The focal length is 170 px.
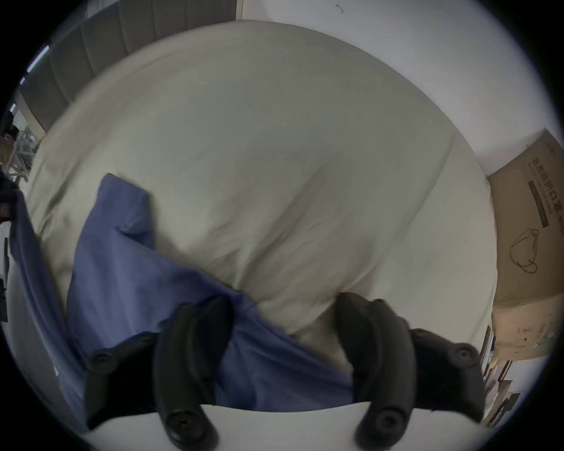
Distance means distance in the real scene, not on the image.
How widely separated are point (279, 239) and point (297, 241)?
0.01 meters

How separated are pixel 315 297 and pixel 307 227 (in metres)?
0.04

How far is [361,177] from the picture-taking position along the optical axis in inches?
4.37

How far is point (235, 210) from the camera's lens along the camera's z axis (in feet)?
0.31

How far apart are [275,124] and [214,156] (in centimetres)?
5.4

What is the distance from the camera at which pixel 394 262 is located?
96 mm

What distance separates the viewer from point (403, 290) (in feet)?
0.30

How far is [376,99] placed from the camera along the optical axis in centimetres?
15.7

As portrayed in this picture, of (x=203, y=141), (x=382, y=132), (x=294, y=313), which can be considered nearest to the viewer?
(x=294, y=313)

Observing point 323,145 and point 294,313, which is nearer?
point 294,313

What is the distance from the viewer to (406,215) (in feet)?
0.35

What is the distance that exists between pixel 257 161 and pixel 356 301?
0.10 meters

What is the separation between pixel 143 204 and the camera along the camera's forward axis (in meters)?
0.10

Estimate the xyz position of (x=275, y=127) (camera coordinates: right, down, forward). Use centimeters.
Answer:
(-0.5, -7.6, 11.5)

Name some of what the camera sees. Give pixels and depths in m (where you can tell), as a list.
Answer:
- shirt [121,273]
- sheet [258,136]: 0.110 m

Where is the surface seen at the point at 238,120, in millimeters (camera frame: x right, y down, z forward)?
(-34, -83, 113)

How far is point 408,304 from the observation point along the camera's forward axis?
3.50 inches

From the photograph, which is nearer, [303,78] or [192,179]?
[192,179]
